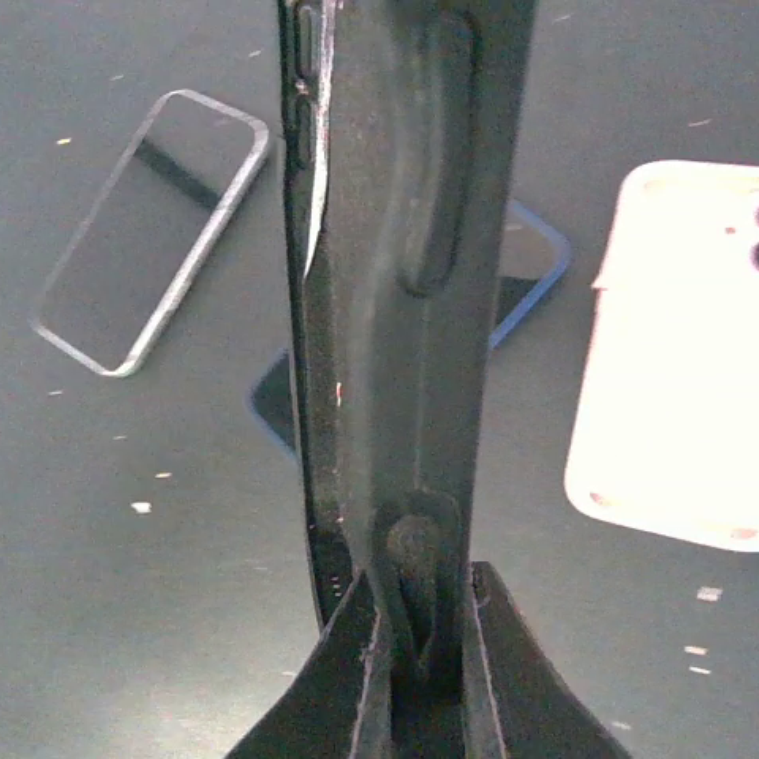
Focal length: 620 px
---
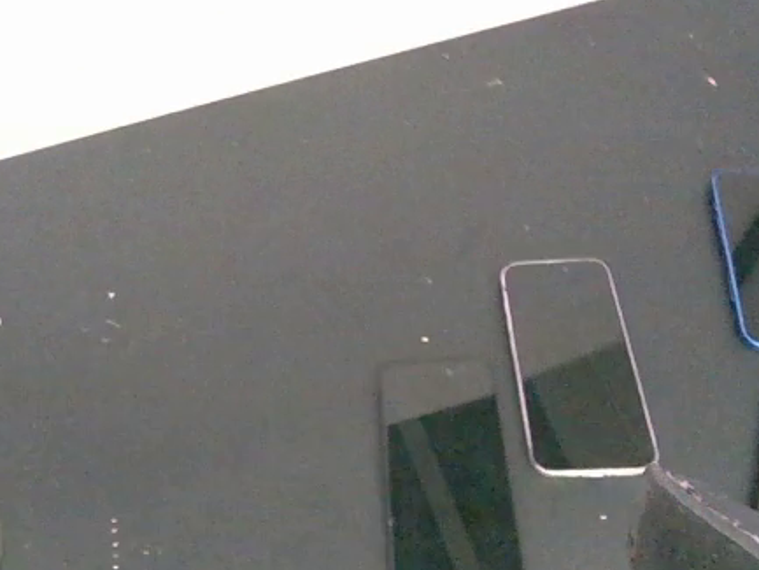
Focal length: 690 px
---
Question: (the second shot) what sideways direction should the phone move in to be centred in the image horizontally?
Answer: left

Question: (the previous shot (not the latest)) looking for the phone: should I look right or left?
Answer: left

